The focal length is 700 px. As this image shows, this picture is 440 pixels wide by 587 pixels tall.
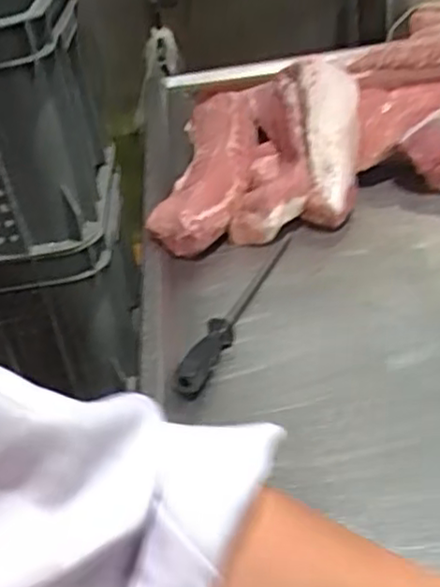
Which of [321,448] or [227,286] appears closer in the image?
[321,448]

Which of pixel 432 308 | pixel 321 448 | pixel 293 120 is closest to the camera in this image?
pixel 321 448

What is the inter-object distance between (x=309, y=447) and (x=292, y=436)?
0.068 feet

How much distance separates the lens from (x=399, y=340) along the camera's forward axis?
33.87 inches

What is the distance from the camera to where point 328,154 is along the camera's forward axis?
1143 mm

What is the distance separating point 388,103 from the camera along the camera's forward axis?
4.201 feet

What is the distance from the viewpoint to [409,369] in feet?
2.666

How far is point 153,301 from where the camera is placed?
1.008 m

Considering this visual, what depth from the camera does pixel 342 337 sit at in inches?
34.85

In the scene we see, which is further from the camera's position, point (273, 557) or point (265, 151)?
point (265, 151)

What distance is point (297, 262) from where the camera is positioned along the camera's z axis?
1.042 meters

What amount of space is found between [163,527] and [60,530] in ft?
0.139

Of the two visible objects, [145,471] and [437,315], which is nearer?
[145,471]

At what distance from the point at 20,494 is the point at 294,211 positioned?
887mm

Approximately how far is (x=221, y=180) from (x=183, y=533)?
3.255 ft

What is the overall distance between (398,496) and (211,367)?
10.81 inches

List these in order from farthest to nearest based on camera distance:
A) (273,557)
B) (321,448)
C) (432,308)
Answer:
(432,308) → (321,448) → (273,557)

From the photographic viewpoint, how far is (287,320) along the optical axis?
0.926 meters

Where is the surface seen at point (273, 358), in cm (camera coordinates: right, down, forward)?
(6.6, 8.0, 85.6)

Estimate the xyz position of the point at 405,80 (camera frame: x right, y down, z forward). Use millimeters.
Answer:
(344, -395, 1301)

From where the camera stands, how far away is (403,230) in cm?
109.9

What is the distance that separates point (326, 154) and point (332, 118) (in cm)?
6.1

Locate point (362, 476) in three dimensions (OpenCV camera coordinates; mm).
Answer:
(141, 181, 682)
